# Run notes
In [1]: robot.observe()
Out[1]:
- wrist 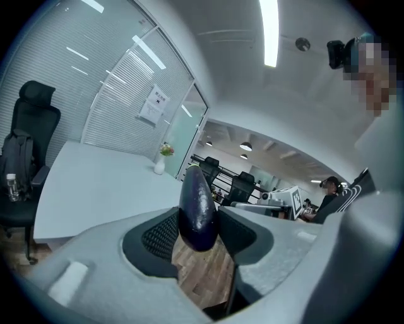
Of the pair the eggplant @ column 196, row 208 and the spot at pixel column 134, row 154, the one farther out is the spot at pixel column 134, row 154.
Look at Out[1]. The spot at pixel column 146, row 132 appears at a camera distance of 1.26 m.
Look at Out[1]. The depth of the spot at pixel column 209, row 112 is 2.56 m.
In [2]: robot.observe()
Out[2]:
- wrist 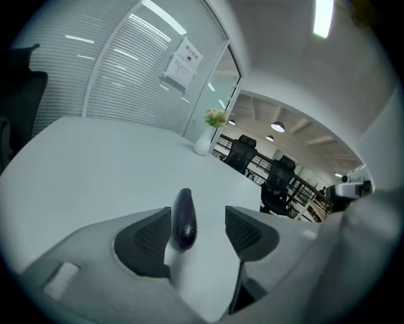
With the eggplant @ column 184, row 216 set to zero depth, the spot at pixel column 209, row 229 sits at 0.04 m.
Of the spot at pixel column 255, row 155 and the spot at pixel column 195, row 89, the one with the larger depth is the spot at pixel column 255, row 155.
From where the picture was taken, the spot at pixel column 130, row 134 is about 0.46 m away.
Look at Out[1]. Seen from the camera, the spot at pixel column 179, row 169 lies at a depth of 2.61 m.
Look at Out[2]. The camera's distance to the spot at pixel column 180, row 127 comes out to 1.21 m.
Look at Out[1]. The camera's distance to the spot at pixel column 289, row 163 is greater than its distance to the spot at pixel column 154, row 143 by 2.87 m.
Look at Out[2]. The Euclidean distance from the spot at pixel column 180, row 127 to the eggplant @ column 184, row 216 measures 1.22 m.
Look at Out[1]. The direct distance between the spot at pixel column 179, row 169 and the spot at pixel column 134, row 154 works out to 1.51 m.
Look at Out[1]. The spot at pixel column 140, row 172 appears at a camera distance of 0.79 m.
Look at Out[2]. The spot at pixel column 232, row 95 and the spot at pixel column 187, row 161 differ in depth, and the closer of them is the spot at pixel column 187, row 161.
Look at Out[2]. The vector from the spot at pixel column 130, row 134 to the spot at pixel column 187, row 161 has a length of 0.37 m.
